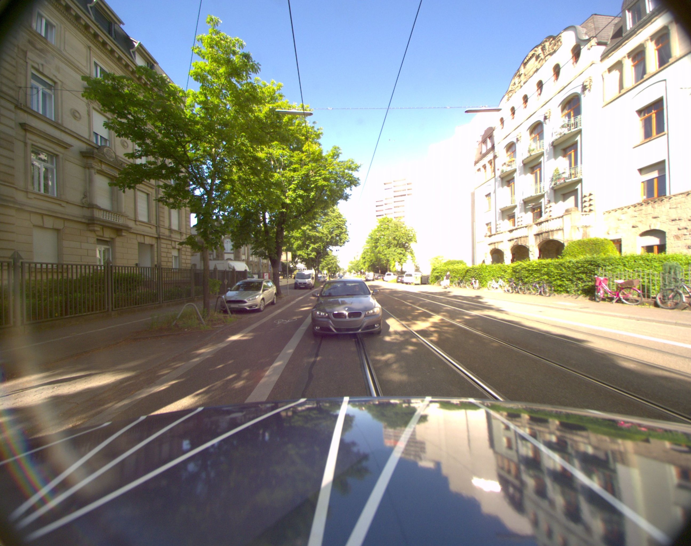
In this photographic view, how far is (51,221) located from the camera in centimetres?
1218

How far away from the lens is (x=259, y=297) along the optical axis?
1102 cm

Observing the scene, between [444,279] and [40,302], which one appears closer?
[40,302]

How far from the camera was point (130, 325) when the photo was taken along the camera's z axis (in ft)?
27.1

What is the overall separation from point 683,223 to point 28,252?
3194cm

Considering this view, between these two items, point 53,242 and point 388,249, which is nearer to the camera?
point 53,242

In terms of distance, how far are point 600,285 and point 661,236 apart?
7.50m

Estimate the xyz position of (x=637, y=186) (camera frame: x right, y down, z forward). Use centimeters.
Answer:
(1708, -526, 1428)

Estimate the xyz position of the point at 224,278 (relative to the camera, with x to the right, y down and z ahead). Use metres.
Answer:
(-9.12, 0.23, 18.02)

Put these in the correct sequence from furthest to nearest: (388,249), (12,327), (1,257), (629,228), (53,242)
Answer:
(388,249)
(629,228)
(53,242)
(1,257)
(12,327)

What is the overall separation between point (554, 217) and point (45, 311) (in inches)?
1124

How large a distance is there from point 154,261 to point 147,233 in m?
2.18

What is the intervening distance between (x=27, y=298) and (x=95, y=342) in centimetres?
262

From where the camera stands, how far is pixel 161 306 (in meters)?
11.5

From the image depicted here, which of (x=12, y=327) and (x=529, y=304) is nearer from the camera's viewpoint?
(x=12, y=327)

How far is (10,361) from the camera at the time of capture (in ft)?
16.0

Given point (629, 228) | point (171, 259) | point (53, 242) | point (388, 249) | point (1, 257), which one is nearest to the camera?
point (1, 257)

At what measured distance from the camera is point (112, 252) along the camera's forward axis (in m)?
15.6

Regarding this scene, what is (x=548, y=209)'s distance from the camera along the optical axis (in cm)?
1967

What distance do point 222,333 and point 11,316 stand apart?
17.4ft

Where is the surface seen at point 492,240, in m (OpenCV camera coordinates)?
(14.82, -3.62, 24.74)

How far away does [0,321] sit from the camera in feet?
20.3

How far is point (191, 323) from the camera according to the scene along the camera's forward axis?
7.83 meters
